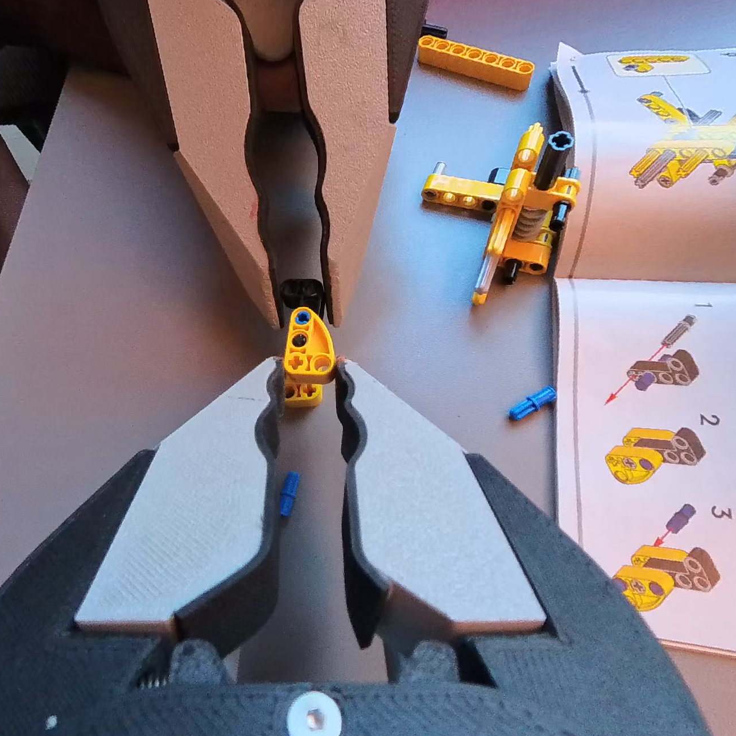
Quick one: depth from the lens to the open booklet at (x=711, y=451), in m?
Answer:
0.157
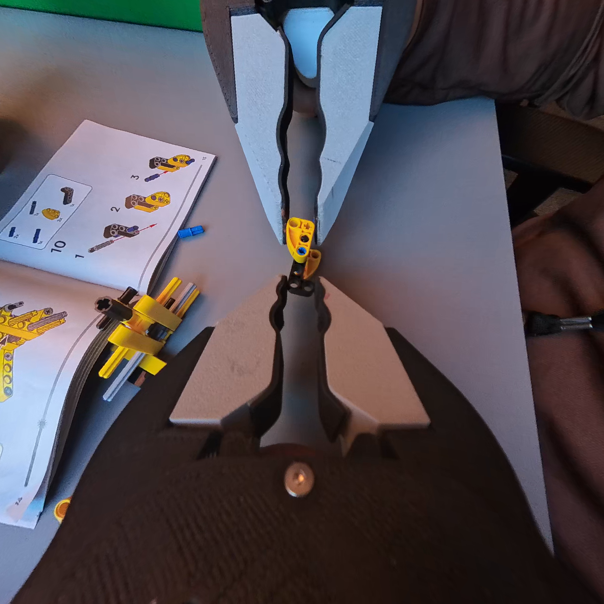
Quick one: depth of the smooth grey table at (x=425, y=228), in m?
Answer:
0.194
